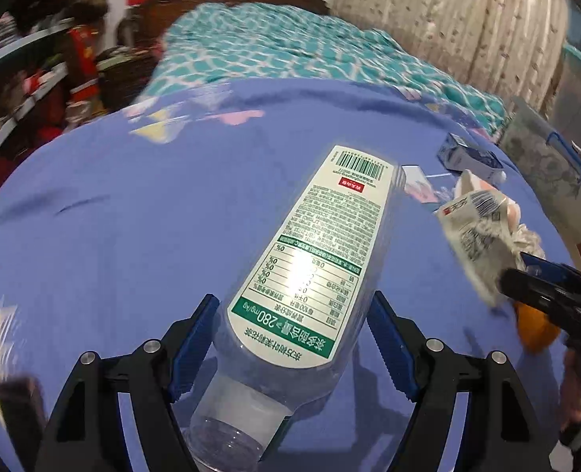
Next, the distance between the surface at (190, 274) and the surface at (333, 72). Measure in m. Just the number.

0.649

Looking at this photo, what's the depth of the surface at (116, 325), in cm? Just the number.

12.5

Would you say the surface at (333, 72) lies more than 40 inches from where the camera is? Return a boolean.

False

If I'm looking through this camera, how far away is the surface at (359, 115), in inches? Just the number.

14.3

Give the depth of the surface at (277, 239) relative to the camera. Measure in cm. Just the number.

10.2

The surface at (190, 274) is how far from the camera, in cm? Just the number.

15.9

